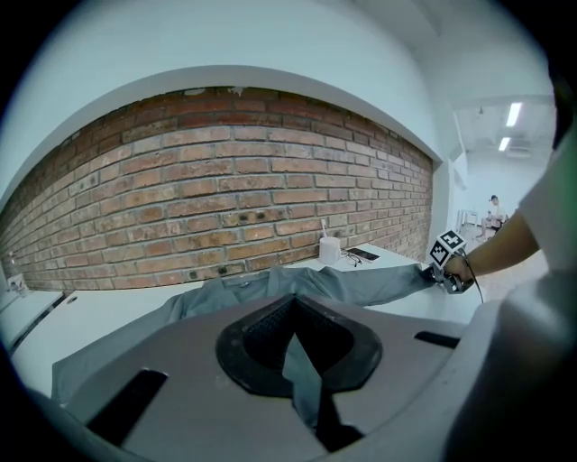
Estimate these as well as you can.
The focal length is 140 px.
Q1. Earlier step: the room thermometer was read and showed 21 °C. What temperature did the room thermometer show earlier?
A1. 21 °C

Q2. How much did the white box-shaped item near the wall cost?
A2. The photo can't show what it cost, so I can't tell.

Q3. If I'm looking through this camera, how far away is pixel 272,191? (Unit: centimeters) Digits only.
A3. 47.3

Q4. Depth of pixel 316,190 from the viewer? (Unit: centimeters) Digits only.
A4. 53.6

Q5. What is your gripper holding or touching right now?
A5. It seems to be touching part of the grey-green cloth on the table.

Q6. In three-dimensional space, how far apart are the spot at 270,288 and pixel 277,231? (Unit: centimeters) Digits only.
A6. 20.7

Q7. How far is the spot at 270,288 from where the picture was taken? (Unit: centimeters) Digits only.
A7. 39.1

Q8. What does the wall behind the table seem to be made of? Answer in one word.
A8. Brick

